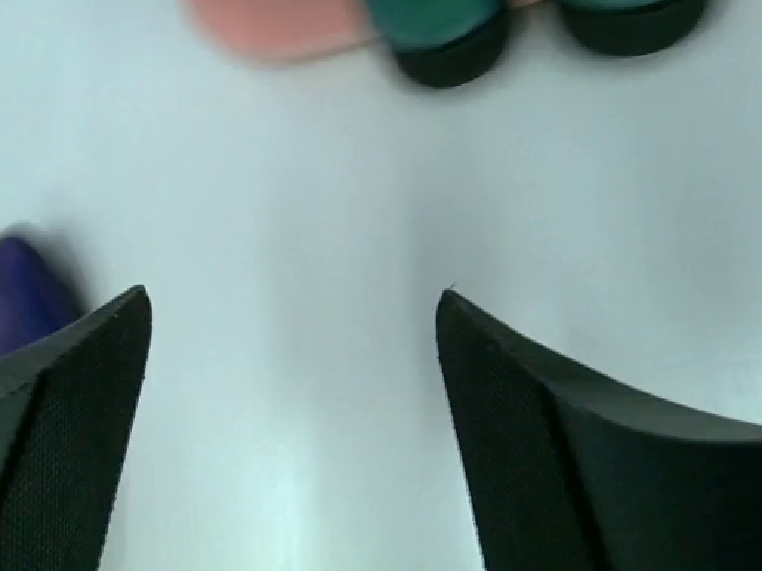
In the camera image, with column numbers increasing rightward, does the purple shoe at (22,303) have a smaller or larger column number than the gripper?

smaller

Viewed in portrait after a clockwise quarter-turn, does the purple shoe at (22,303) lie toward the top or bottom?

top

